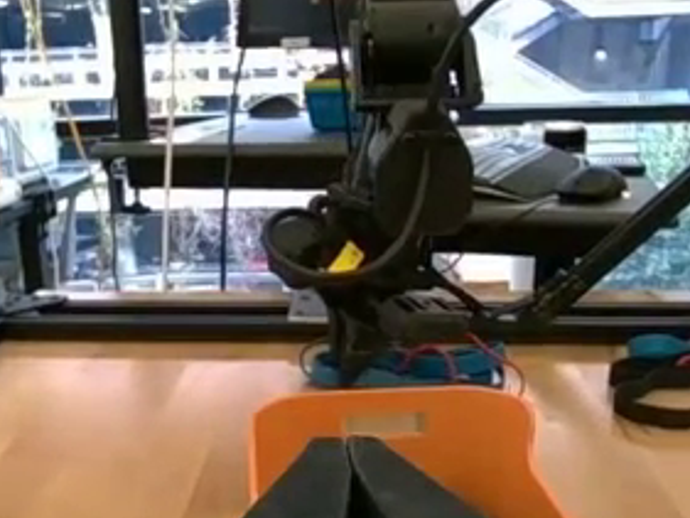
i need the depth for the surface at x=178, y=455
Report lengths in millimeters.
504

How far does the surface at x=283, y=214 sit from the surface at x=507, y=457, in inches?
9.2

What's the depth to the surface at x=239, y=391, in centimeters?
60.9

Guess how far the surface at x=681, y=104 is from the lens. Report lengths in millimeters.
3497

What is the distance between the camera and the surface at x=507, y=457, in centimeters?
40.5

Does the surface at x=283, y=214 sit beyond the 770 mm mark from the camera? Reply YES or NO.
NO.

